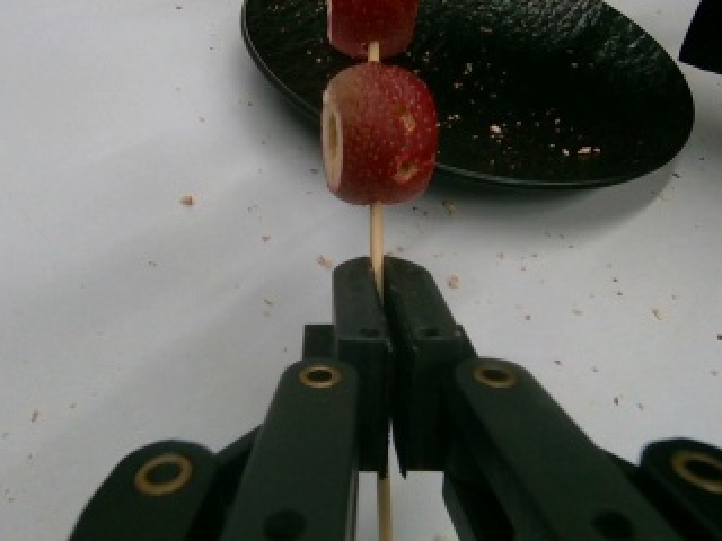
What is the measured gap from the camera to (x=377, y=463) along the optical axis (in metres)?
0.079

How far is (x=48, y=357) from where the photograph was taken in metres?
0.129

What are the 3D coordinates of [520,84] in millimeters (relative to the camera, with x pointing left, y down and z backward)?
(-76, -90, -241)

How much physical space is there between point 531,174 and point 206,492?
0.160m

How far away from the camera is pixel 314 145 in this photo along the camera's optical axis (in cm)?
20.1

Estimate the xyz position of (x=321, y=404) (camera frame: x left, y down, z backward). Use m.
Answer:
(0.005, 0.018, -0.065)

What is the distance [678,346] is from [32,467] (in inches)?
7.68

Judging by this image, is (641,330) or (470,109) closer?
(641,330)

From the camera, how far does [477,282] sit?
17.2 centimetres

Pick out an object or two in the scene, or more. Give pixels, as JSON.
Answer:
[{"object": "skewer", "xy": [373, 231]}]

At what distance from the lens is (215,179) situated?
18.0 centimetres

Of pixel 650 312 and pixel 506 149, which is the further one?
pixel 506 149

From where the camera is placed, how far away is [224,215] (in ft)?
0.559

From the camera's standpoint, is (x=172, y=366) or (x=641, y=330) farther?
(x=641, y=330)

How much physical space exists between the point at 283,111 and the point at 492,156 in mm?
91

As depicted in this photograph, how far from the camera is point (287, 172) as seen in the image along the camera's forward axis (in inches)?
7.43

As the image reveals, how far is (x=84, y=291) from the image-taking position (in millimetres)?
143

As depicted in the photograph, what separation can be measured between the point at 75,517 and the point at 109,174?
0.116m
